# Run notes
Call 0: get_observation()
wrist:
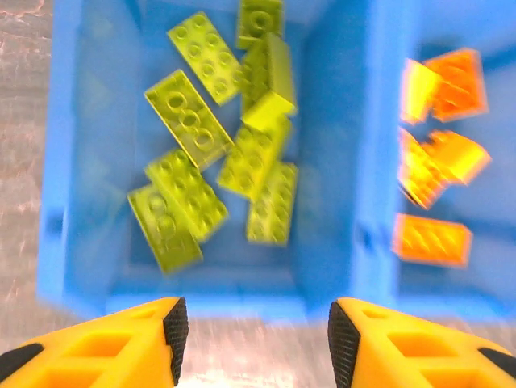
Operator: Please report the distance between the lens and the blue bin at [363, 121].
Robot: roughly 15.5 cm
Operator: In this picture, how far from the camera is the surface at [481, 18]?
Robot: roughly 22.6 cm
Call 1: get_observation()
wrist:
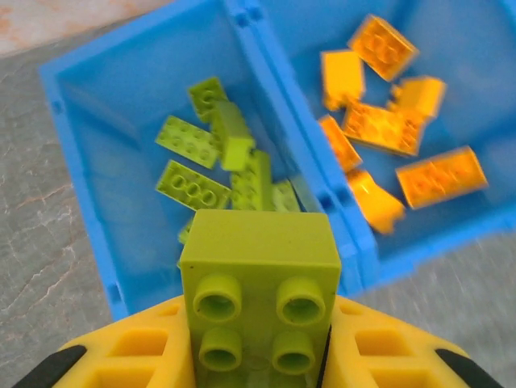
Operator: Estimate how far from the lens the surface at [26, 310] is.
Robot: roughly 32.0 cm
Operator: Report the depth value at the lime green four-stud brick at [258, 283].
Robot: roughly 6.5 cm
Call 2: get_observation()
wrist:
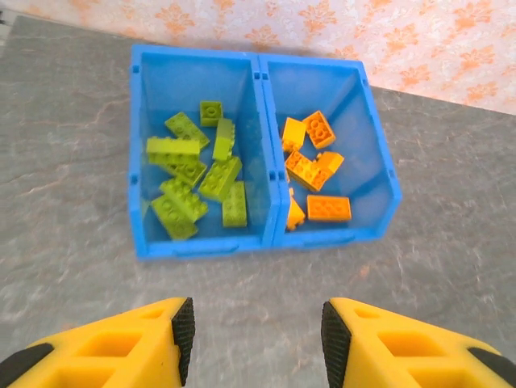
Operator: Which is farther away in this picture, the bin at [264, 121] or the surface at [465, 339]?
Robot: the bin at [264, 121]
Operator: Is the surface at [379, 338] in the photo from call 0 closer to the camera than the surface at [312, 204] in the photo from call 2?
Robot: yes
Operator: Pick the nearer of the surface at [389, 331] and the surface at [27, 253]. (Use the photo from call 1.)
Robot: the surface at [389, 331]
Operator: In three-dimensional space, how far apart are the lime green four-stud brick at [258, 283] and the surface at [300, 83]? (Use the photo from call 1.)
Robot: roughly 28.3 cm
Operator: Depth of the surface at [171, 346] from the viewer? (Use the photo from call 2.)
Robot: roughly 7.1 cm
